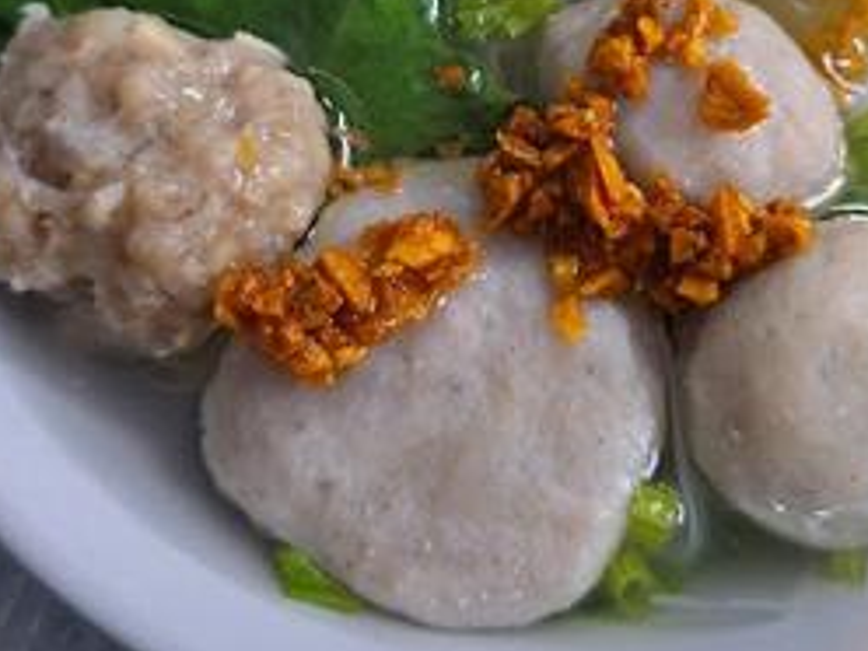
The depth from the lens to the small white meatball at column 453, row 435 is 26.1cm.
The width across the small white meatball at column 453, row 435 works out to 4.8cm.
